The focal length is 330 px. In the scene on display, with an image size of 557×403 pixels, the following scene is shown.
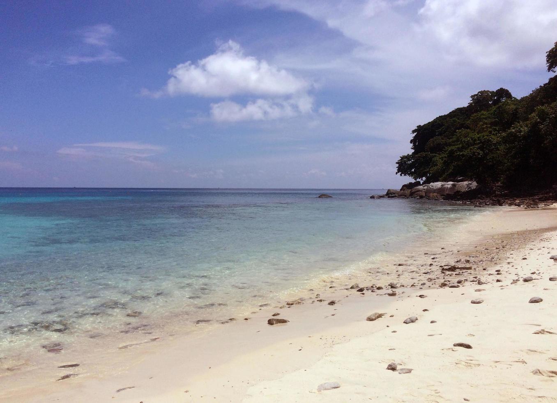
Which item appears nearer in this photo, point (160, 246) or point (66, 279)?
point (66, 279)

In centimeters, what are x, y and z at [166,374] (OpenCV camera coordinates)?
(-156, 241, 455)

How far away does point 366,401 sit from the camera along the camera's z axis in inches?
124

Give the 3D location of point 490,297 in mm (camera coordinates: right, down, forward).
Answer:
(3988, 1814, 6156)

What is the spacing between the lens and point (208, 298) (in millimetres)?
8328

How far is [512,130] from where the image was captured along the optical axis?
40250 mm

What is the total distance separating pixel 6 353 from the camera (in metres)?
5.55

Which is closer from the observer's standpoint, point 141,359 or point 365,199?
point 141,359

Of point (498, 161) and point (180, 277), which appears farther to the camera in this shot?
point (498, 161)

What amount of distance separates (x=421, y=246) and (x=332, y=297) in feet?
27.2

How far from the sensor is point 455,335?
179 inches

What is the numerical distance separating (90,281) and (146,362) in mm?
5847

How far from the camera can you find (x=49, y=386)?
4488 mm

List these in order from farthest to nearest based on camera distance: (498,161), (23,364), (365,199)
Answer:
1. (365,199)
2. (498,161)
3. (23,364)

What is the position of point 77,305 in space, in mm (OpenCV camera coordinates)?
(-4788, 2470, 7785)

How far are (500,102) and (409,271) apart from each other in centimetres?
6636

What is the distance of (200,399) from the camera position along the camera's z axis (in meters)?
3.67

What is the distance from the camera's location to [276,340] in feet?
18.0

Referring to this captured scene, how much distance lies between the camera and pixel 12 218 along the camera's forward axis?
2986 centimetres

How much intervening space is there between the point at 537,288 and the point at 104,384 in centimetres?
761

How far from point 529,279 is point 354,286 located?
3887 mm

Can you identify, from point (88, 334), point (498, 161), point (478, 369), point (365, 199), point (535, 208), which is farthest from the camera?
point (365, 199)

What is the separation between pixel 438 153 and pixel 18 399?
75.6 metres
